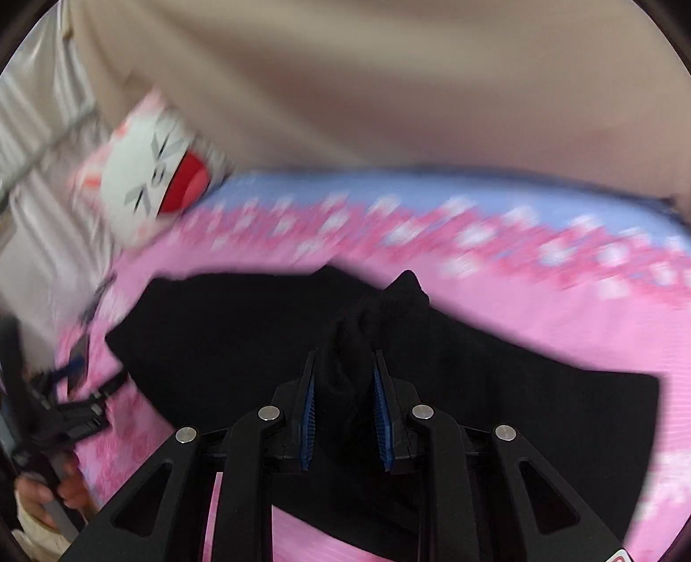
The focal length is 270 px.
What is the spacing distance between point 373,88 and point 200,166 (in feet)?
1.662

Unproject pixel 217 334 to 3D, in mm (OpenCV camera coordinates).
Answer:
(-131, 54, 257)

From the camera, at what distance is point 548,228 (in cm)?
26.3

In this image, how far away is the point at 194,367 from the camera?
233 millimetres

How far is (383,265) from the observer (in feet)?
0.950

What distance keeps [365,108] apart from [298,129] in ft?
0.465

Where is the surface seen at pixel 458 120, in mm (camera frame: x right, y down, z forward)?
(134, -192, 267)

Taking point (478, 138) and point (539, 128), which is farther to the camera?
point (478, 138)

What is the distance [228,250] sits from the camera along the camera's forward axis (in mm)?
400

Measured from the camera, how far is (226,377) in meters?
0.217

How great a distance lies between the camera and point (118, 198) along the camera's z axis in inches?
18.33

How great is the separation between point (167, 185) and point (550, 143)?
74.3 cm

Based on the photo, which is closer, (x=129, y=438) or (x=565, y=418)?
(x=565, y=418)

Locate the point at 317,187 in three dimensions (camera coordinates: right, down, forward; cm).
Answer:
(-5.0, -16.8, 47.2)

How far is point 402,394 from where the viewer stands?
8.6cm

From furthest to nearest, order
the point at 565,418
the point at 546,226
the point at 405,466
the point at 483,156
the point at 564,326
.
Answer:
the point at 483,156 > the point at 546,226 > the point at 564,326 > the point at 565,418 > the point at 405,466

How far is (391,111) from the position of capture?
293 millimetres

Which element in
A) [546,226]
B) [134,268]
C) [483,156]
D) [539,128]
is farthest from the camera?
[134,268]

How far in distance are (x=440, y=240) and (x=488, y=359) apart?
0.164m

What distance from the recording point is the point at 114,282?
46.9cm

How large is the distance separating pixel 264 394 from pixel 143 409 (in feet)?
0.555

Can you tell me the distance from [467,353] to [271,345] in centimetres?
16.2

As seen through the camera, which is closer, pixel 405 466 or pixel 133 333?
pixel 405 466
